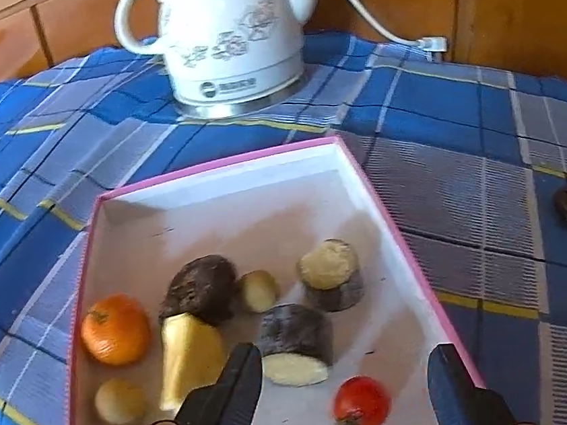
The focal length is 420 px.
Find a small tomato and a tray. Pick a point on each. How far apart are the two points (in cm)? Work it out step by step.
Small tomato: at (361, 404), depth ~ 16.9 cm
Tray: at (394, 239), depth ~ 22.9 cm
Difference in the image plane ~ 7.4 cm
Depth difference = 22.9 - 16.9 = 6.0 cm
Distance = sqrt(difference in the image plane**2 + depth difference**2) = sqrt(7.4**2 + 6.0**2) = 9.5 cm
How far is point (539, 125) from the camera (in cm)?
38.0
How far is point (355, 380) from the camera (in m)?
0.18
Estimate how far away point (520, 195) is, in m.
0.30
